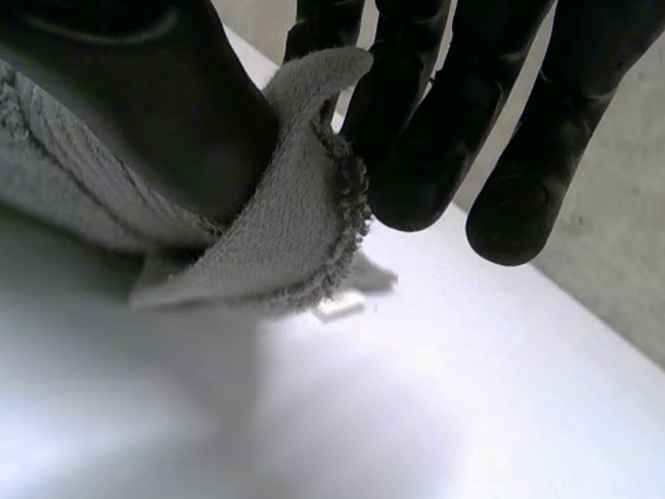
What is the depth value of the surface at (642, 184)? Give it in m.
0.601 m

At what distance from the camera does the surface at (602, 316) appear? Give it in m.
0.630 m

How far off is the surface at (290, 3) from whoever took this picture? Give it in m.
0.851 m

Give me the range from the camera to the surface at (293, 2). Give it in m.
0.847 m

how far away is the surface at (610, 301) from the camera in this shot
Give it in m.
0.626 m

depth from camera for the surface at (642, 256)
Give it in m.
0.605 m

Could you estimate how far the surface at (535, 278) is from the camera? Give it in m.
0.628 m

